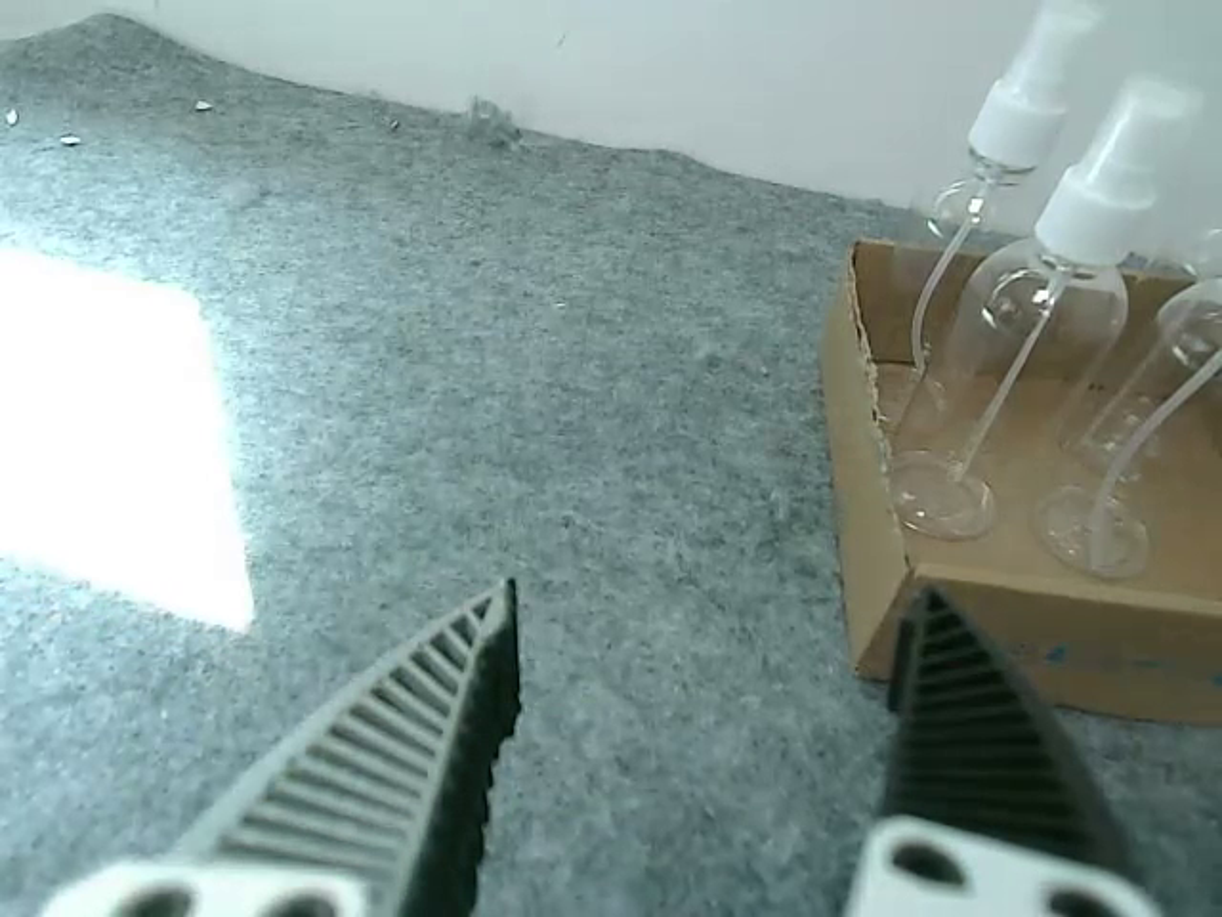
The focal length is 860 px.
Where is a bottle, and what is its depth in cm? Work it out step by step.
Pixel: (1051, 291)
Edges: (922, 530), (1166, 83)
Span in the image = √((1166 - 922)² + (530 - 83)²) = 509 px
Physical span ≈ 14.6 cm
Distance from the camera = focal length × physical span / span in the image = 860 × 14.6 / 509 = 24.7 cm
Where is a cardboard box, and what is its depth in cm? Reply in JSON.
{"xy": [1131, 648], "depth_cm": 22.1}
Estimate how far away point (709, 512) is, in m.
0.292
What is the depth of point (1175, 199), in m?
0.419
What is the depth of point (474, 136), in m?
0.464
